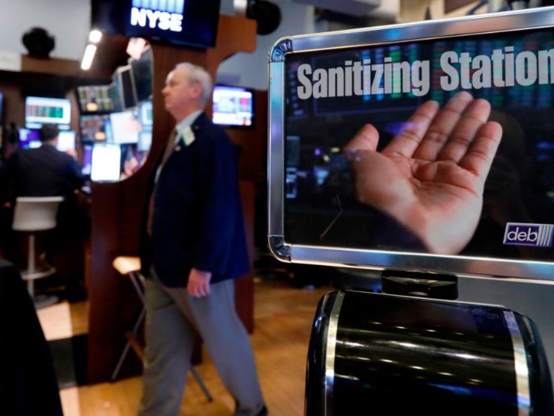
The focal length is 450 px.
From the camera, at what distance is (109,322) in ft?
8.49

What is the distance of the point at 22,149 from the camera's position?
398 centimetres

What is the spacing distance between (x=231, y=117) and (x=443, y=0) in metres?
2.55

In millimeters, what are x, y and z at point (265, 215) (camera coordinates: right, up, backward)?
(-122, -84, -4830)

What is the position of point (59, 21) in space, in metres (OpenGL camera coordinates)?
(-2.77, 2.38, -5.90)

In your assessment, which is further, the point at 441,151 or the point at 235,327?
the point at 235,327

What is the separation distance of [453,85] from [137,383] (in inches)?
96.9

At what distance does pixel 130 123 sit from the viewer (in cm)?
413

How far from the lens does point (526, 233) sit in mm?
608

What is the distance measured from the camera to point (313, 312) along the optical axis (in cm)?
375

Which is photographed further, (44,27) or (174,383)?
(44,27)

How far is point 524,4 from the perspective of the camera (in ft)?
6.71

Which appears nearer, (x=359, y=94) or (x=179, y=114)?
(x=359, y=94)

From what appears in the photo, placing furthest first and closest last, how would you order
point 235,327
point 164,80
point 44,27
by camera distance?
point 44,27, point 164,80, point 235,327

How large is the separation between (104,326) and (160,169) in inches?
46.1

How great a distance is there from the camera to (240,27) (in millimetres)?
2947

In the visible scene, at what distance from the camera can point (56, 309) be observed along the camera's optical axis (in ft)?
13.1

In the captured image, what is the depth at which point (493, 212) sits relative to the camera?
62cm

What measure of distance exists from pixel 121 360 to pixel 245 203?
1.24m

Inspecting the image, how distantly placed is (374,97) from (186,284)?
1316mm

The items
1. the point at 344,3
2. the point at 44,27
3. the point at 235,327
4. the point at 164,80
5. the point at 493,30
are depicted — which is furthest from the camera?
the point at 44,27

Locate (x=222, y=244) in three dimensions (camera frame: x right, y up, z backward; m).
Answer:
(-0.21, -0.15, -1.79)

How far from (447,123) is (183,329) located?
1577 mm
